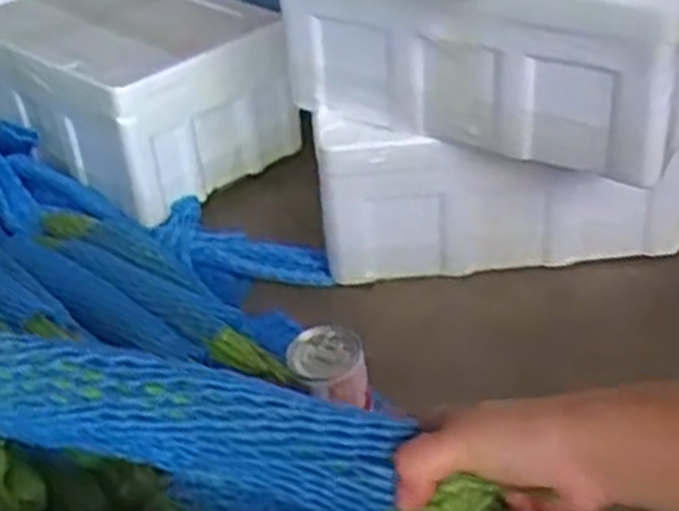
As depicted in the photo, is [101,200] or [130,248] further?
[101,200]

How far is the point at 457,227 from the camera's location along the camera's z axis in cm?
107.5

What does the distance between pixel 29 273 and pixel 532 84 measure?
48.9cm

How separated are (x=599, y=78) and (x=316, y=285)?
1.263 feet

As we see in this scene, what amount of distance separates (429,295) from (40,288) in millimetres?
412

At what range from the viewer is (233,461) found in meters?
0.517

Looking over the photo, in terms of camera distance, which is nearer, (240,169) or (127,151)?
(127,151)

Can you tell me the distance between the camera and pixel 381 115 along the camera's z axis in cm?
100.4

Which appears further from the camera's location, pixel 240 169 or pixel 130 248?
pixel 240 169

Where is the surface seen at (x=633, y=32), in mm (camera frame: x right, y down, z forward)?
(240, -182, 826)

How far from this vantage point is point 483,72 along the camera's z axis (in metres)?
0.915

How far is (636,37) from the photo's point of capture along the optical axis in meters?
0.828

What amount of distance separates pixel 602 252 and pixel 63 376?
2.313ft

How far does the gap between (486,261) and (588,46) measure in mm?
314

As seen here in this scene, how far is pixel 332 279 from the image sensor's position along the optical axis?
1.112m

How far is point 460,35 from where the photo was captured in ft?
2.967

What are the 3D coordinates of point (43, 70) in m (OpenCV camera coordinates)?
(-0.326, -0.204, 1.143)

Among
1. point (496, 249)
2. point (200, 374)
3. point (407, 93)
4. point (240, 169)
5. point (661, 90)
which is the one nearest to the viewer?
point (200, 374)

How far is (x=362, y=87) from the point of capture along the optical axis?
0.983 metres

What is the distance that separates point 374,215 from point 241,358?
22.0 cm

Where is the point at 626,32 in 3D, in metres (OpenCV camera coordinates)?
(0.235, -0.183, 0.829)

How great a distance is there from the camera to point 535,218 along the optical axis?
1.071 meters

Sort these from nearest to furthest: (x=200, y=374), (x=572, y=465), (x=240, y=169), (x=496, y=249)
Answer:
1. (x=572, y=465)
2. (x=200, y=374)
3. (x=496, y=249)
4. (x=240, y=169)
